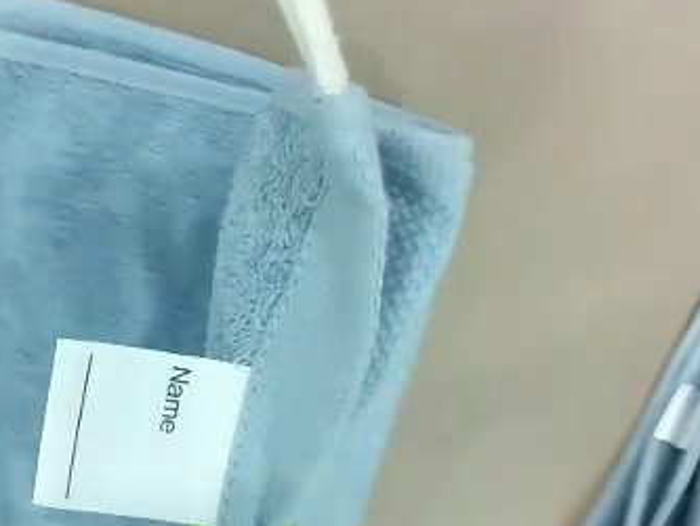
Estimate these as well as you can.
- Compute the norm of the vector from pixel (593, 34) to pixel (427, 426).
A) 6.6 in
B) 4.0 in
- A
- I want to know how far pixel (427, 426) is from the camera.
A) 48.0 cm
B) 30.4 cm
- B
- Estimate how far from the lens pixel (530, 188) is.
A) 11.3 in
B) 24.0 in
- A
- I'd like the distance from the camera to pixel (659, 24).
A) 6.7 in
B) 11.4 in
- B
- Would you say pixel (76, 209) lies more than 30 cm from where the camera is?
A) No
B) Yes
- A
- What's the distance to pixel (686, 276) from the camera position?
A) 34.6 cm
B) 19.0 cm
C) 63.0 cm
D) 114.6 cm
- A
